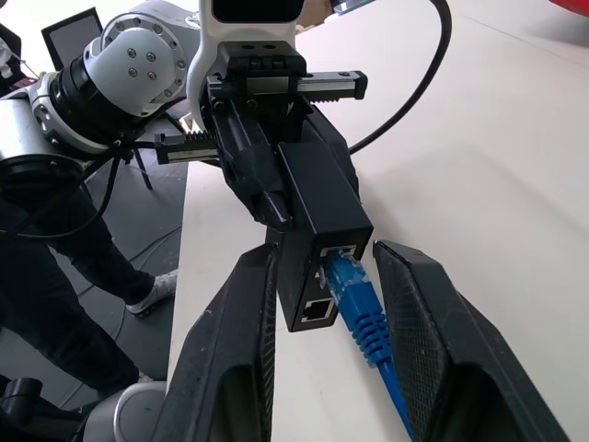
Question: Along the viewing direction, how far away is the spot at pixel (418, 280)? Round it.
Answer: 7 centimeters

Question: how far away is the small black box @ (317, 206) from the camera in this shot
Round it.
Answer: 10 centimeters

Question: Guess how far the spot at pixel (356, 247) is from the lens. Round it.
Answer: 10 centimeters

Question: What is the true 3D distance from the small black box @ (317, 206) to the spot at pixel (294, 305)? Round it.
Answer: 3 centimeters

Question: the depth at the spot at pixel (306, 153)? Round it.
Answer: 12 centimeters

